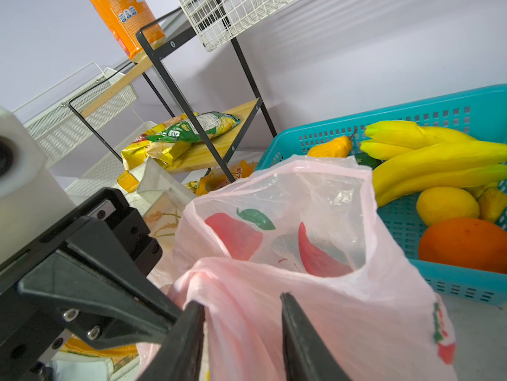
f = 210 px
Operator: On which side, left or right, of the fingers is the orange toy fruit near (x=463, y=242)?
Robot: Easy: right.
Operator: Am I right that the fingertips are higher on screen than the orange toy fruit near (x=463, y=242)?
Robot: No.
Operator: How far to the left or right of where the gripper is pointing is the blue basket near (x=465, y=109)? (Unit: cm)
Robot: My estimate is 31.6 centimetres right.
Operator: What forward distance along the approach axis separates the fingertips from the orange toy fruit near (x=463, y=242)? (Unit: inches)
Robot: Still 4.0 inches.
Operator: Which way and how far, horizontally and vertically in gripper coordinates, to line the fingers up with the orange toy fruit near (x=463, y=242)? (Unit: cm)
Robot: It's 22.4 centimetres right and 5.6 centimetres down.
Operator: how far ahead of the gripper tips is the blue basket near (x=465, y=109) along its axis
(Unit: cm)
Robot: Something like 24.1 centimetres.
